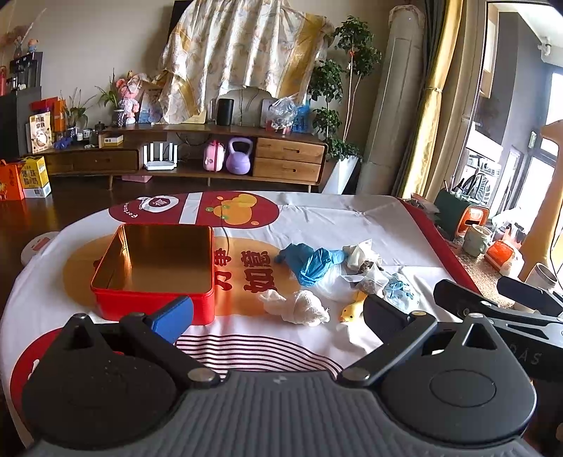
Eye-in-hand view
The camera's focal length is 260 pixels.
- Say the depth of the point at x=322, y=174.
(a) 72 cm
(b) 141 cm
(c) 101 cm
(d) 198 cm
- (d)
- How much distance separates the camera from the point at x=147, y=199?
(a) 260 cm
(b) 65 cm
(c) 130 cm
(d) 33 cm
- (b)
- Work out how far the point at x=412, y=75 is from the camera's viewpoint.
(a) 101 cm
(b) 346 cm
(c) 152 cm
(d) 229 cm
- (c)
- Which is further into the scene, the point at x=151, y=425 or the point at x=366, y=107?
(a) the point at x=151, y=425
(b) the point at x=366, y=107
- (b)
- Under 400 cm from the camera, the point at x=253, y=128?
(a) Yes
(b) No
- (a)
